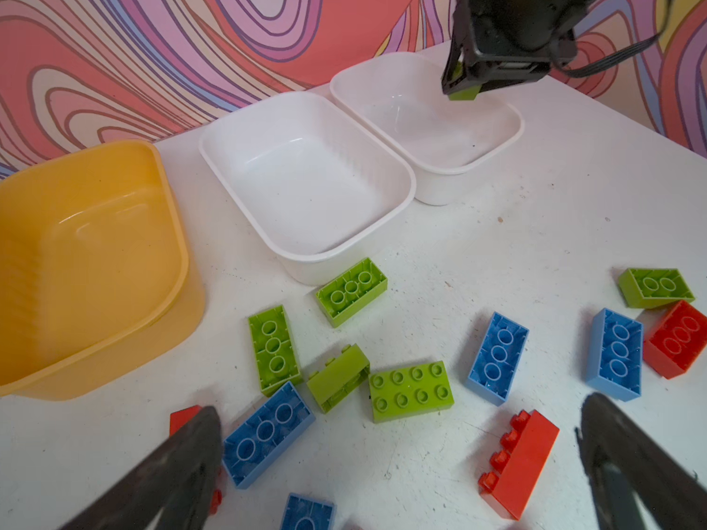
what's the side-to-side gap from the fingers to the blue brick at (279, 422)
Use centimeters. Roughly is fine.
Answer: Left: 7 centimeters
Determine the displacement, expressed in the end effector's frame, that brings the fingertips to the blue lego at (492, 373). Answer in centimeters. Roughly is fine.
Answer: Right: 10 centimeters, down: 12 centimeters and forward: 13 centimeters
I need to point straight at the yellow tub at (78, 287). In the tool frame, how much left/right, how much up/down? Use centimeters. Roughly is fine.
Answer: Left: 30 centimeters and down: 9 centimeters
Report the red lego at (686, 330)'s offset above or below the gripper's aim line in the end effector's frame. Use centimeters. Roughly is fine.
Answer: Down: 10 centimeters
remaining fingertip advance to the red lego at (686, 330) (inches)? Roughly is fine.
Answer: Roughly 6 inches
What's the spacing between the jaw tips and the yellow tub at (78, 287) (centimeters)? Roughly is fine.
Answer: Roughly 38 centimeters
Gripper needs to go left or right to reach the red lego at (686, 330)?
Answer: Right
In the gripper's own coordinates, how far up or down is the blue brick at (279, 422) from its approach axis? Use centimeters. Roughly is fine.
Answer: Down: 13 centimeters
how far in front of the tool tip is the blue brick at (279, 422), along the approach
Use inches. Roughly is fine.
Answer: Roughly 4 inches
